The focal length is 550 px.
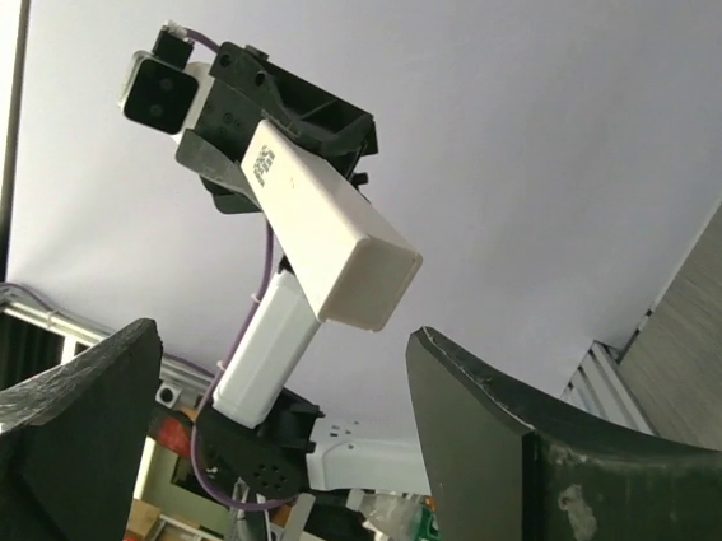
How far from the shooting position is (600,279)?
30.65 inches

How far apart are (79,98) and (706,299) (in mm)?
795

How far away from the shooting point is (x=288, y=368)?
48.9 cm

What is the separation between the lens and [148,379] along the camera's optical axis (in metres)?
0.12

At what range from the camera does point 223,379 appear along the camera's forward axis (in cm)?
50.0

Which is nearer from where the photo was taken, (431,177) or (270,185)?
(270,185)

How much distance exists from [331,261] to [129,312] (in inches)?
28.10

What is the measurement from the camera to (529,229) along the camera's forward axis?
2.514 ft

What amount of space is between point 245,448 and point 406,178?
0.43 m

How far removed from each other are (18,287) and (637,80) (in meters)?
0.86

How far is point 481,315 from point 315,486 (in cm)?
40.4

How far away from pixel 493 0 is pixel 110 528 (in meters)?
0.71

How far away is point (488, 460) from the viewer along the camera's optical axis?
0.09 m

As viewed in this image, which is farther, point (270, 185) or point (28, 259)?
point (28, 259)

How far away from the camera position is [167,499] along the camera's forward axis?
283.8cm

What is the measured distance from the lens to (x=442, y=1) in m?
0.68

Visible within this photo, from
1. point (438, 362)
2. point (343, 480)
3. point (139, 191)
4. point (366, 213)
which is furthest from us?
point (139, 191)

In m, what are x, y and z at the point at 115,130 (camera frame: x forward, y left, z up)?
(0.727, 0.341, 0.195)

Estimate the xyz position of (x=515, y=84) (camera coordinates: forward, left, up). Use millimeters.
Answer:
(705, -188, 230)

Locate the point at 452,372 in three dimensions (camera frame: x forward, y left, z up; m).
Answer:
(0.105, -0.017, -0.019)

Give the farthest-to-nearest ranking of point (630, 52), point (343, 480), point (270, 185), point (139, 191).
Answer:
point (139, 191) > point (630, 52) > point (343, 480) > point (270, 185)

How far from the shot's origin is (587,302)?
31.21 inches

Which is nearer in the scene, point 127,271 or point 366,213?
point 366,213
